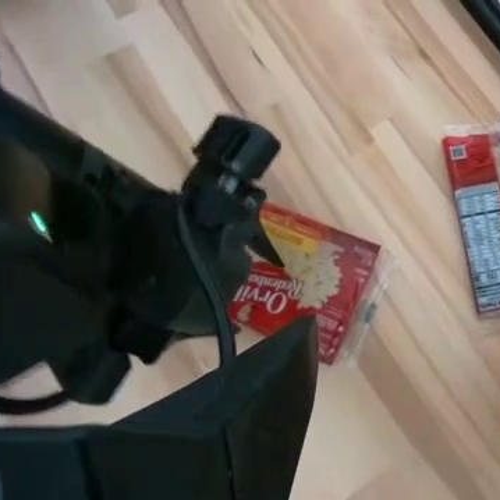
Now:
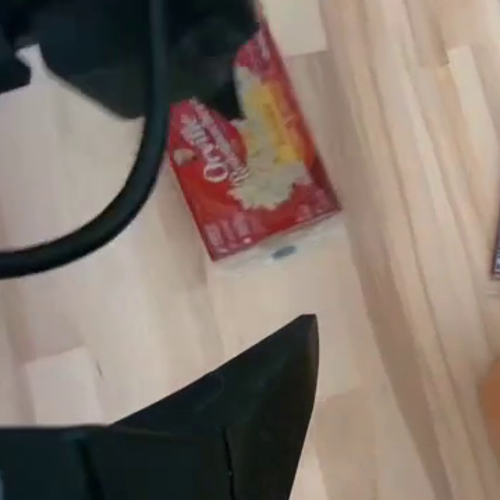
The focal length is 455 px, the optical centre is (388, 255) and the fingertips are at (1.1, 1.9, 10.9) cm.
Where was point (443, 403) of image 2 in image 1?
[478, 459]
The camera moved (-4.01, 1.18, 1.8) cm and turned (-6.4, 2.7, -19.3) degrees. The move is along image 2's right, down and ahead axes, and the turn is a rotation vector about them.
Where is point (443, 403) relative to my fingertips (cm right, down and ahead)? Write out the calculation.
In image 1: (478, 459)
Lens distortion: small
Corrected for the turn = (478, 459) rotated by (6.4, -2.7, 19.3) degrees = (392, 414)
Shift in x = 392 − 443 = -51 px
Pixels from centre = 392 − 388 = 4 px
Depth = (focal length × move right − pixels from centre × move ahead) ÷ shift = (455 × (-4.01) − 4 × 1.8) ÷ (-51) = (-1824.55 − 7.2) ÷ (-51) = -1831.75 ÷ (-51) = 35.9 cm
Right of the camera = (x − centre x) × depth ÷ focal length = (443 − 388) × 35.9 ÷ 455 = 4.3 cm
Down from the camera = (y − centre y) × depth ÷ focal length = (403 − 255) × 35.9 ÷ 455 = 11.7 cm
From the fingertips = (right, down, depth) − fingertips = (4.3, 11.7, 35.9) − (1.1, 1.9, 10.9) = (3.2, 9.8, 25.0) cm
Between the fingers? no
